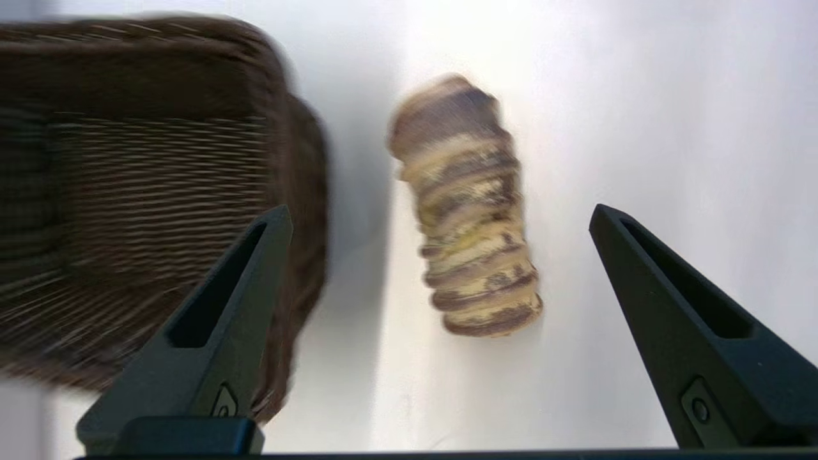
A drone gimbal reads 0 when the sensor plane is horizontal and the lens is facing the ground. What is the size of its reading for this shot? approx. 17°
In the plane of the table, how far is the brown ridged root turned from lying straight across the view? approx. 75°
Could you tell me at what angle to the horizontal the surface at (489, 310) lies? approx. 18°
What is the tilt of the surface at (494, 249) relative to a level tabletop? approx. 28°
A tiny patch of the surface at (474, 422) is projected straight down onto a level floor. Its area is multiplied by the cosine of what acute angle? approx. 0°
